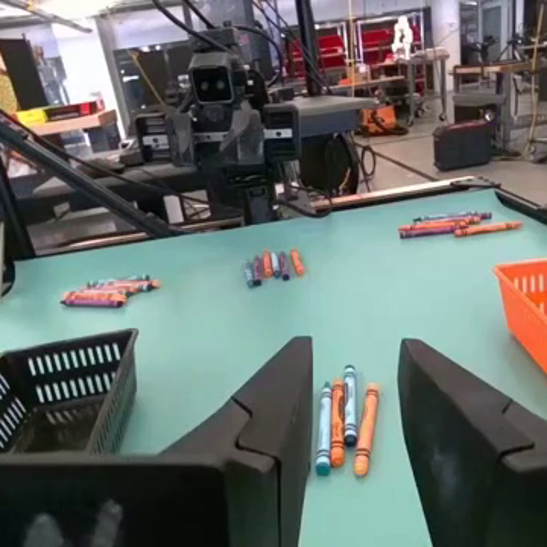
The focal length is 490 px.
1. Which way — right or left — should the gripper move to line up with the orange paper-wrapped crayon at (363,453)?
right
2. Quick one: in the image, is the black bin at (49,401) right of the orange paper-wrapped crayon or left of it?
left
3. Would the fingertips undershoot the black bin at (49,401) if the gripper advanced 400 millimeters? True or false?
false
